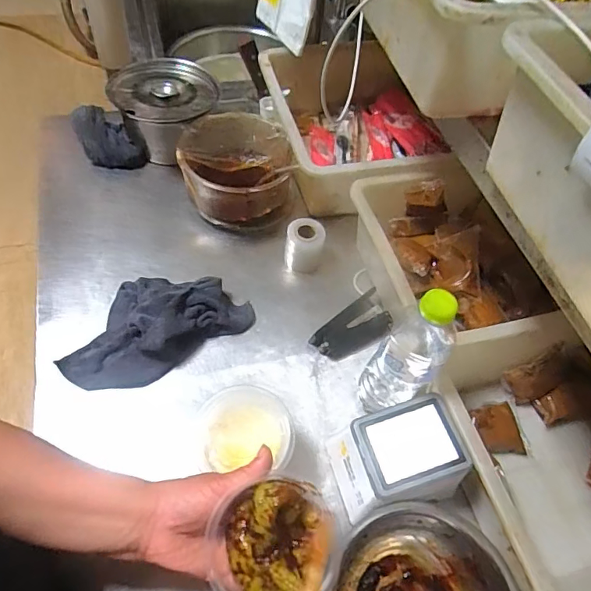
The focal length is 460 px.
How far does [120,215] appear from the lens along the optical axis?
29.07 inches

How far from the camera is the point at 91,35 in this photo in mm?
2142

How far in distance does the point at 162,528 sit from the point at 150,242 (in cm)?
44.5

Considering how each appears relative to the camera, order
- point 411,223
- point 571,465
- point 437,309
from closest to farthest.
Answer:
point 437,309
point 571,465
point 411,223

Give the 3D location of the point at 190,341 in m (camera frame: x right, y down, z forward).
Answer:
(-0.136, 0.059, 0.602)

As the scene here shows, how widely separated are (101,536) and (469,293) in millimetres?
517

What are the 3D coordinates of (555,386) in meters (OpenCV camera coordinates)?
(0.340, 0.119, 0.607)

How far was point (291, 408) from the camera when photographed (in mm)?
592

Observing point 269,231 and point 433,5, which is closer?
point 433,5

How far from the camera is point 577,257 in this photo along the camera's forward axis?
33.1 centimetres

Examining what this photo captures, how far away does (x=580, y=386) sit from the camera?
2.028ft

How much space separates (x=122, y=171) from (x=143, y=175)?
0.036 meters

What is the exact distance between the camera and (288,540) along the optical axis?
373 millimetres

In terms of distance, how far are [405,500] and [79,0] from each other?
250.5 centimetres

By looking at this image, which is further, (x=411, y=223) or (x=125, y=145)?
(x=125, y=145)

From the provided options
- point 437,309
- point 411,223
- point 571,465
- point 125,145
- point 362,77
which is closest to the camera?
point 437,309

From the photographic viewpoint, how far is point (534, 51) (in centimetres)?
32.1

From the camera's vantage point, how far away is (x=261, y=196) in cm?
68.1

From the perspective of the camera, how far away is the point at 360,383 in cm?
59.9

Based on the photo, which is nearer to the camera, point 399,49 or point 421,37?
point 421,37

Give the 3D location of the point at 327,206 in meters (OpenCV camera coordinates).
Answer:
(0.050, -0.142, 0.739)

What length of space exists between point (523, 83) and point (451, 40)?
7.5 cm

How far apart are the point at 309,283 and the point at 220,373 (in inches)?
7.46
